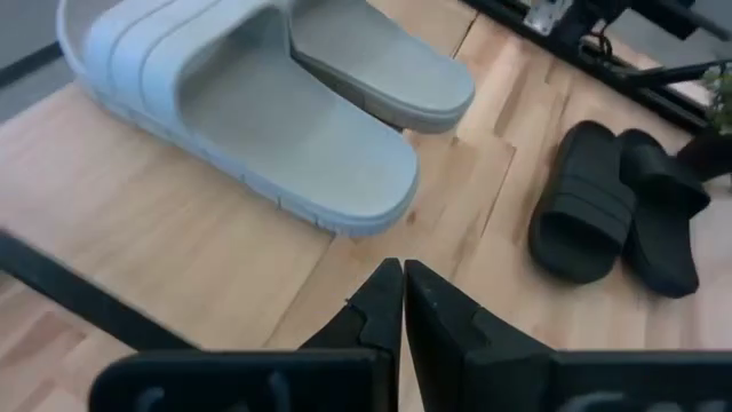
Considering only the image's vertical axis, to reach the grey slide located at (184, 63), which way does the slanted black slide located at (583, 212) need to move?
Up.
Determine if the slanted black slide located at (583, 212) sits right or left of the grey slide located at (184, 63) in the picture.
Right.
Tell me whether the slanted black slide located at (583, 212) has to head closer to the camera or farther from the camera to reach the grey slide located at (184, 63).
Closer.
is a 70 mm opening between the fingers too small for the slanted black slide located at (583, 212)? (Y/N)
Y.
